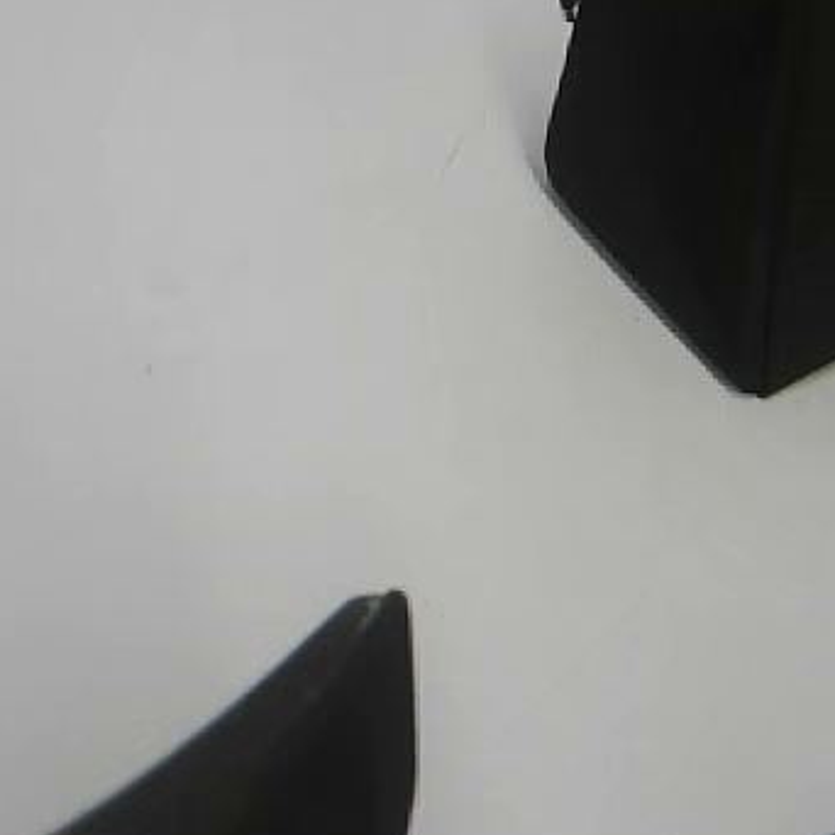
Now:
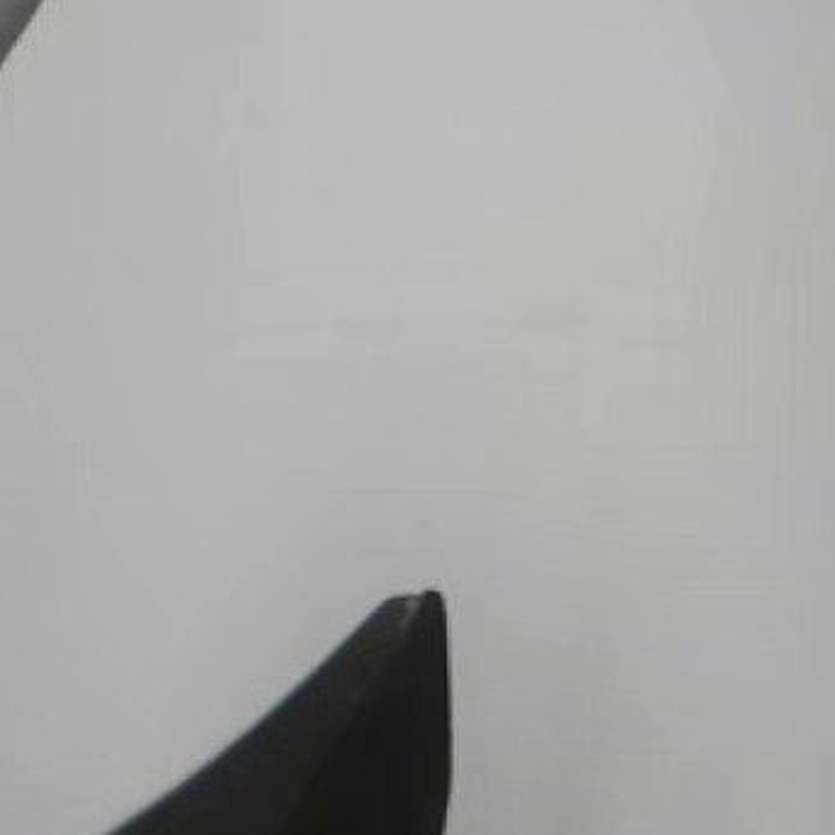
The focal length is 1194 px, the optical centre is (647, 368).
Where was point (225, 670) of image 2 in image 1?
out of view
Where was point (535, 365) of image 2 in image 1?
[115, 416]
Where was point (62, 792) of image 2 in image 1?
out of view
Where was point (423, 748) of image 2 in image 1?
on the gripper
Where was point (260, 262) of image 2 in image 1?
out of view
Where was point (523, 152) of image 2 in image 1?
[37, 195]
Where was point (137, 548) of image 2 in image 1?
out of view
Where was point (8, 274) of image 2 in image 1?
out of view
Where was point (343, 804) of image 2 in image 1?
on the gripper
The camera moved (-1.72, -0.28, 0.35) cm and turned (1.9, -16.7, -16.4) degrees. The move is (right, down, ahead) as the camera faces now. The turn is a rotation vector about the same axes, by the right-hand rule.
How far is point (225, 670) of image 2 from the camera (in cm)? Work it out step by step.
In image 1: out of view, so can't triangulate
Depth by eye: about 38.7 cm
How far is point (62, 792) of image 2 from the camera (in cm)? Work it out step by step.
In image 1: out of view, so can't triangulate
Depth by eye: about 35.6 cm
